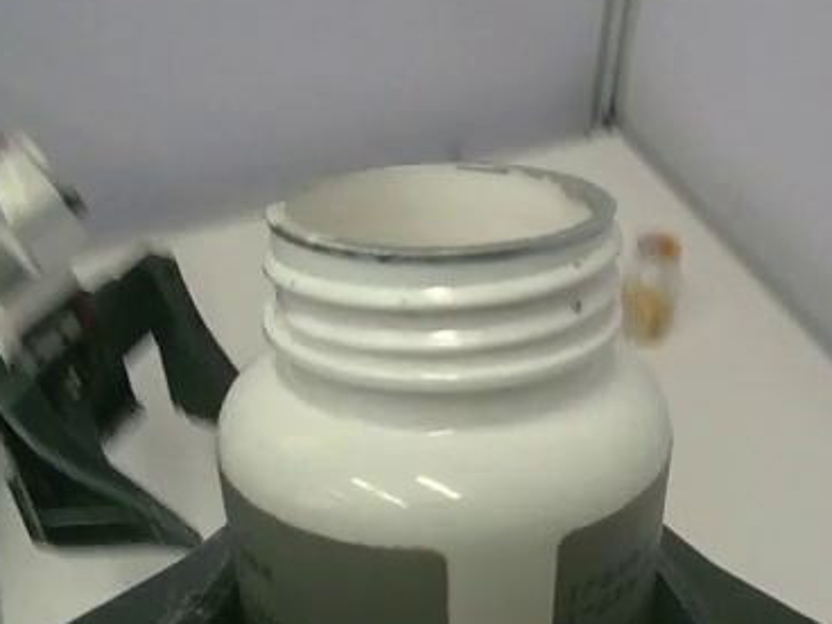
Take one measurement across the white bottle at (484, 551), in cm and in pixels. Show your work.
Real span ≈ 4.4 cm
Edge pixels: (238, 551), (654, 551)
Span in pixels = 654 - 238 = 416 px
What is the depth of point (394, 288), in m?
0.077
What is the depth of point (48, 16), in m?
0.762
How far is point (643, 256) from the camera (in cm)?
74.7
